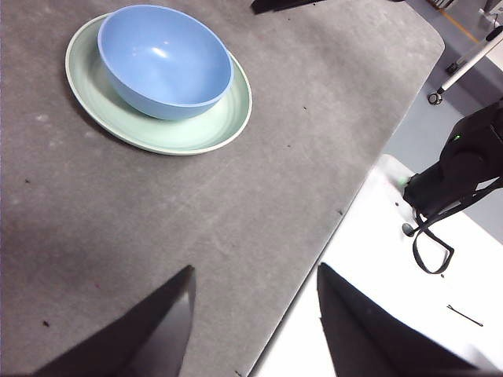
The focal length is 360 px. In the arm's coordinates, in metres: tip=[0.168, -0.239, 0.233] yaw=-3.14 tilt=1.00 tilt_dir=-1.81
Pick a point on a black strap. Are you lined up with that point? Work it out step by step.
Black strap: pixel (416, 250)
Spot straight below the gripper: (166, 364)
Gap right in the image ≈ 0.292 m
Gap up in the image ≈ 0.146 m
Image right, in the arm's axes = (cos(yaw), sin(yaw)) = (cos(-3.14), sin(-3.14)) = (-1.000, -0.002)
Image up, in the arm's axes = (-sin(yaw), cos(yaw)) = (0.002, -1.000)
Move = gap right × image right + gap up × image up = 0.292 × (-1.000, -0.002) + 0.146 × (0.002, -1.000) = (-0.292, -0.147) m
Goal = tip + move = (0.168, -0.239) + (-0.292, -0.147) = (-0.124, -0.386) m
Distance to move = √((-0.292)² + (-0.147)²) = 0.327 m
Lined up (within 0.02 m)? 0.327 ≥ 0.02, so no
